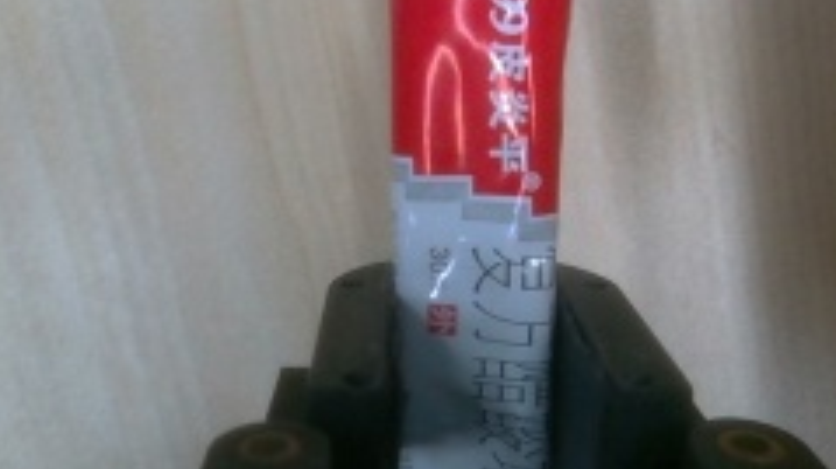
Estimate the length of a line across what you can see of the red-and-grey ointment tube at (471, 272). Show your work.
True size ≈ 1.6 cm
Edge pixels: (395, 271), (553, 275)
Size in pixels = √((553 - 395)² + (275 - 271)²) = 158 px
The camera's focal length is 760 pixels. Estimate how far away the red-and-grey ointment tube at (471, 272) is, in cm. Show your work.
Distance from the camera = focal length × true size / size in pixels = 760 × 1.6 / 158 = 7.7 cm
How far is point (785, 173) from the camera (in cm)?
12.2
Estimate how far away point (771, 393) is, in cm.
13.1
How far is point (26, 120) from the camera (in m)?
0.123
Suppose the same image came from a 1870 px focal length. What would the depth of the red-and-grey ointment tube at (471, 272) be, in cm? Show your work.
Distance from the camera = focal length × true size / size in pixels = 1870 × 1.6 / 158 = 18.9 cm
